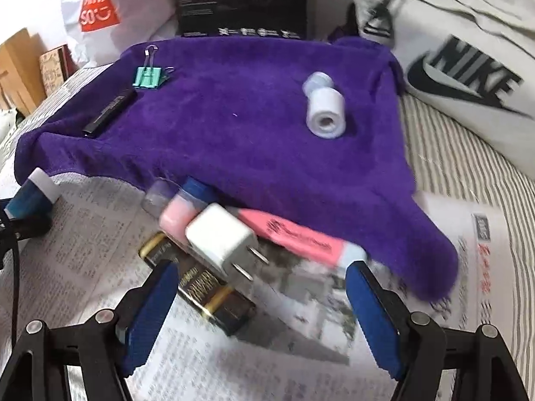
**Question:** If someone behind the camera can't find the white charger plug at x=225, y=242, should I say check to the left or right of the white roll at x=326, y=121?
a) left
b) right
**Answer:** a

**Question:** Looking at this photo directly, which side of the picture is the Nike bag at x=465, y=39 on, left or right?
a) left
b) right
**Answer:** b

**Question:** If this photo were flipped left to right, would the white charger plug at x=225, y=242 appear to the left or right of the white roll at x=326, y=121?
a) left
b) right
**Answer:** b

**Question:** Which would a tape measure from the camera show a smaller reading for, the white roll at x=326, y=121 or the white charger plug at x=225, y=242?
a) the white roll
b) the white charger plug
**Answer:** b

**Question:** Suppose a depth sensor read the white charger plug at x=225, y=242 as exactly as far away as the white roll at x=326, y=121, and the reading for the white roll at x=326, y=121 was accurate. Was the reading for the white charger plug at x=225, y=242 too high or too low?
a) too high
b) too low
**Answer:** a

